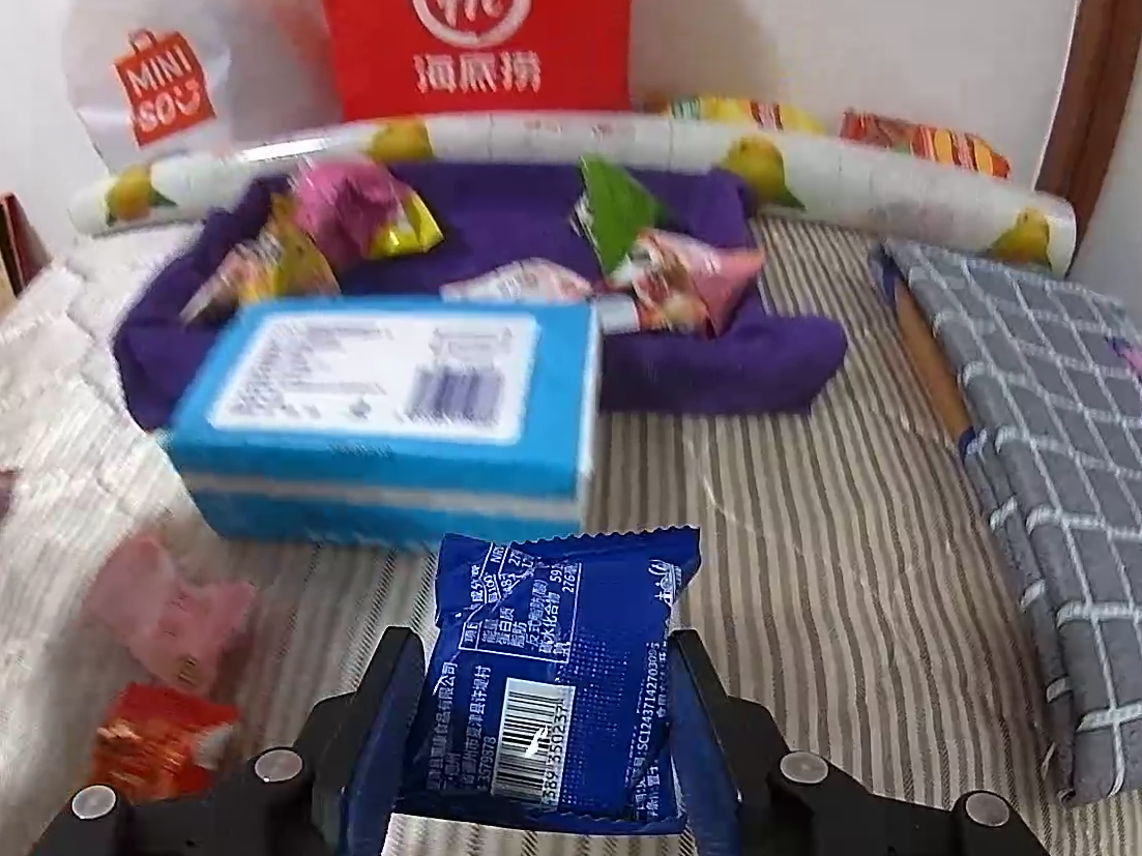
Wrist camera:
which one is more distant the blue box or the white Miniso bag The white Miniso bag.
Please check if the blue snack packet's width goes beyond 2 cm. Yes.
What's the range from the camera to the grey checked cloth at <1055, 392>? 25.6 cm.
